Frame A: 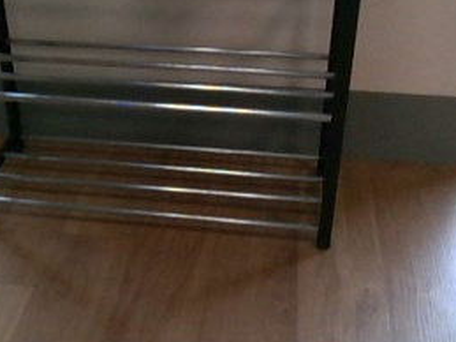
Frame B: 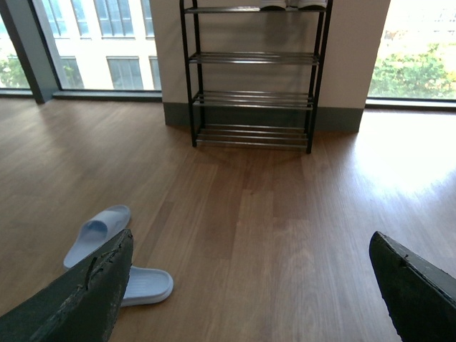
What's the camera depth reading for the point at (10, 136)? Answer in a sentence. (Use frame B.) The depth of the point at (10, 136) is 1333mm.
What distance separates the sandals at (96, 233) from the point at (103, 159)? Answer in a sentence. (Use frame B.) The vector from the sandals at (96, 233) to the point at (103, 159) has a length of 453mm.
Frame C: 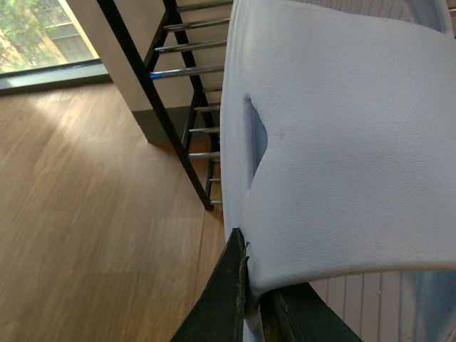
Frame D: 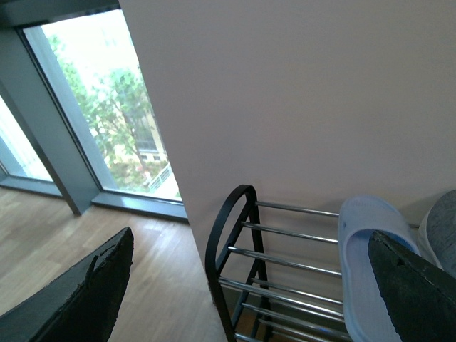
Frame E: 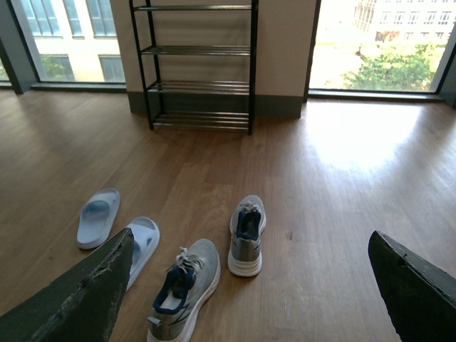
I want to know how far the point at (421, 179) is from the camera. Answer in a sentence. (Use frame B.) From the lens, the point at (421, 179) is about 1031mm away.
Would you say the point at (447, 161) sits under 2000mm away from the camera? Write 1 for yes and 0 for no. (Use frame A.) 1
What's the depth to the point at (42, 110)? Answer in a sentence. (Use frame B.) The point at (42, 110) lies at roughly 1601mm from the camera.
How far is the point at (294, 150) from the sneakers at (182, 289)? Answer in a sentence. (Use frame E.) The estimated distance from the sneakers at (182, 289) to the point at (294, 150) is 837mm.
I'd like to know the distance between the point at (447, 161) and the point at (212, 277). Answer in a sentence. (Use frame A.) The Euclidean distance from the point at (447, 161) to the point at (212, 277) measures 491mm.
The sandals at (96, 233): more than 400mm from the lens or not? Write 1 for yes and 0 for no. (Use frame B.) 1
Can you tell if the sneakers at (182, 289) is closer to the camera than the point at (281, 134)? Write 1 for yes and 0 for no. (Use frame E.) 1
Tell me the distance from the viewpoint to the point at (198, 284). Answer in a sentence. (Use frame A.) The distance from the camera to the point at (198, 284) is 875mm.
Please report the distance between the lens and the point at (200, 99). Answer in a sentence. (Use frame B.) Along the camera's viewing axis, the point at (200, 99) is 1288mm out.
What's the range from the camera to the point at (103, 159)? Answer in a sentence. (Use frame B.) The image puts the point at (103, 159) at a depth of 1156mm.
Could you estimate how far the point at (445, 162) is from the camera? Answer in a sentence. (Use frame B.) From the lens, the point at (445, 162) is about 1122mm away.
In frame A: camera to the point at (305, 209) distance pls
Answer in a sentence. The scene depth at the point at (305, 209) is 1036mm.
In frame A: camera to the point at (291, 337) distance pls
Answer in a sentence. From where the picture was taken, the point at (291, 337) is about 807mm away.
